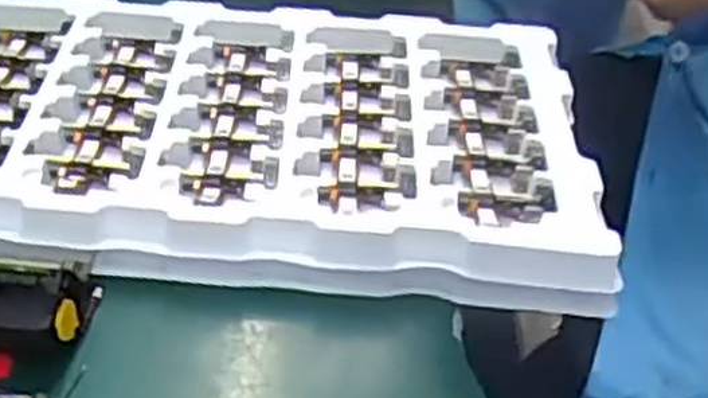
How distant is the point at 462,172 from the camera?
58.8 cm

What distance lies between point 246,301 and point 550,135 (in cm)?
20.9

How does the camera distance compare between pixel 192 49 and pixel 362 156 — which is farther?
pixel 192 49

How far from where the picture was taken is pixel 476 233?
521mm

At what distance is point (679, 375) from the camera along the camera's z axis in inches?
31.27

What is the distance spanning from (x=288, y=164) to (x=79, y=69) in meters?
0.169

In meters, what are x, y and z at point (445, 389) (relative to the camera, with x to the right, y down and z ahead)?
(0.044, 0.092, 0.487)

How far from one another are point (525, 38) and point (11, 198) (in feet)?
1.168

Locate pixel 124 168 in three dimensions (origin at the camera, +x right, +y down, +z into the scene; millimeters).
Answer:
(-130, -17, 550)

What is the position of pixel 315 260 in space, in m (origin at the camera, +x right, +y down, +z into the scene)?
(-0.021, 0.032, 0.517)

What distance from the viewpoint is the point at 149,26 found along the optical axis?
673 millimetres

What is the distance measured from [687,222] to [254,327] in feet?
1.600

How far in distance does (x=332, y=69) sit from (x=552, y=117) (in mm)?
147

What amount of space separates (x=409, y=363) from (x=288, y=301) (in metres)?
0.072

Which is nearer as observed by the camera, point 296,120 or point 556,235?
point 556,235

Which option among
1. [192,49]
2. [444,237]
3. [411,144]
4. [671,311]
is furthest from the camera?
[671,311]

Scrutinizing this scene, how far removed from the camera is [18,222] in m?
0.508

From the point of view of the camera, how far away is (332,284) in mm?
524

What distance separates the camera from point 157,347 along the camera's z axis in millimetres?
488

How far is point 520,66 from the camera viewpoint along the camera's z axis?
25.68 inches

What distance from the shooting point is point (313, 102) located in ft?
2.002

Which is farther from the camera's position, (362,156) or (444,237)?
(362,156)

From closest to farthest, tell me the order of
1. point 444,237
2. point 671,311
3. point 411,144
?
point 444,237, point 411,144, point 671,311
